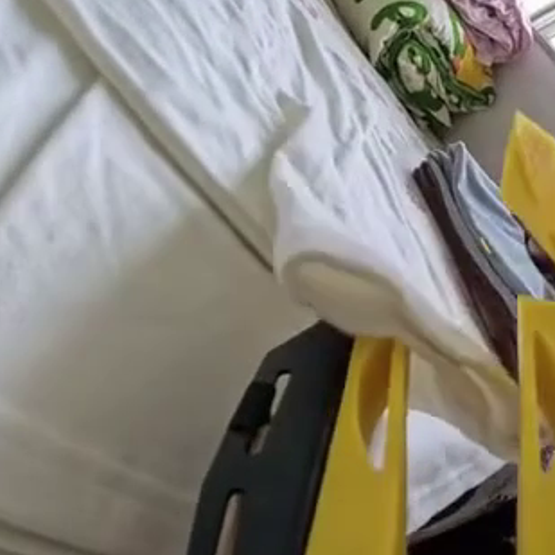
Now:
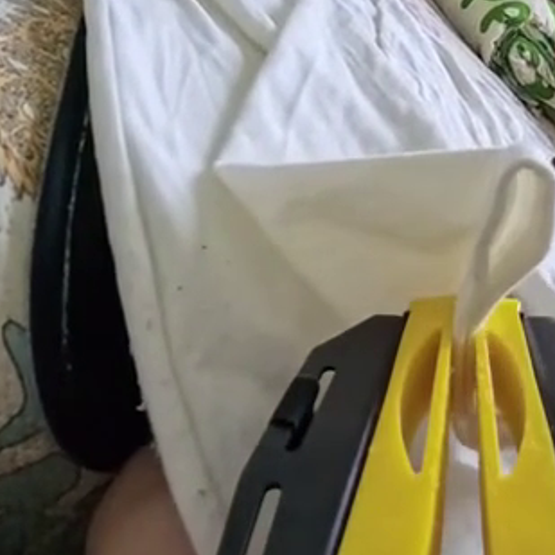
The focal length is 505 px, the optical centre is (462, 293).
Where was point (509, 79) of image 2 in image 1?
[394, 83]
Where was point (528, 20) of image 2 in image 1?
[423, 23]
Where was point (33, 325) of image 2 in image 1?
out of view
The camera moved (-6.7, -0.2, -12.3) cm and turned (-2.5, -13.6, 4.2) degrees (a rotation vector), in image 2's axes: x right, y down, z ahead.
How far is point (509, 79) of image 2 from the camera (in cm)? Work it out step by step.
Match in image 1: (394, 83)
Lens distortion: too large to triangulate
Depth by eye ≈ 175.1 cm
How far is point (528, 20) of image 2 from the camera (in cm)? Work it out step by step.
Match in image 1: (423, 23)
Lens distortion: too large to triangulate
Depth by eye ≈ 156.3 cm
